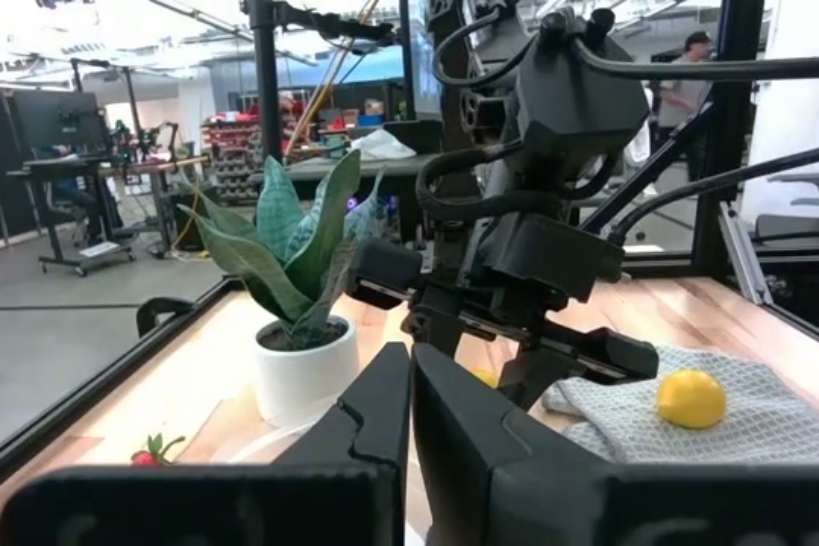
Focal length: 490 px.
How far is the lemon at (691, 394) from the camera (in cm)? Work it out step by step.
Real size ≈ 4.1 cm
Opposite edges: (691, 370), (691, 428)
Size in pixels = 428 - 370 = 58 px
Depth = focal length · real size / size in pixels = 490 · 4.1 / 58 = 34.6 cm
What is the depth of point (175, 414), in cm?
44.0
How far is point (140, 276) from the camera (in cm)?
348.8
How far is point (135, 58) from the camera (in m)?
4.626
